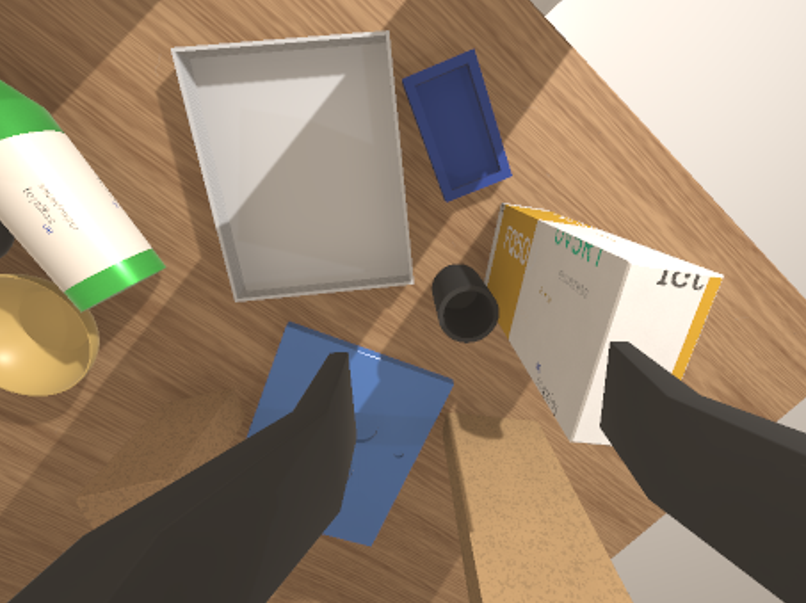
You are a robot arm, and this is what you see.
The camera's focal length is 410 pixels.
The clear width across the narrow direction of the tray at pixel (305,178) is 4.9 in.
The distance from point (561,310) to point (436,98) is 6.8 in.
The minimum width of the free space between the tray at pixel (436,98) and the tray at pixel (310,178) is 0.2 in.
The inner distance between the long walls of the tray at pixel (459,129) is 1.4 in.
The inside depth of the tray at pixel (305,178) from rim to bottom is 0.7 in.
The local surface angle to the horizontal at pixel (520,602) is 90 deg.
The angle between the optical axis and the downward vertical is 20 deg.
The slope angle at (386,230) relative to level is 0 deg.
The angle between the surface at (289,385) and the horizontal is 0 deg.
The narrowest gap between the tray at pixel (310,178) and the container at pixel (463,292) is 0.6 in.
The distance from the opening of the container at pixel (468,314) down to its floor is 2.1 in.
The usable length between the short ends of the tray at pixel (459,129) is 2.7 in.
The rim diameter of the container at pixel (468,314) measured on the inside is 1.3 in.
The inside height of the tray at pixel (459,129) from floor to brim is 0.3 in.
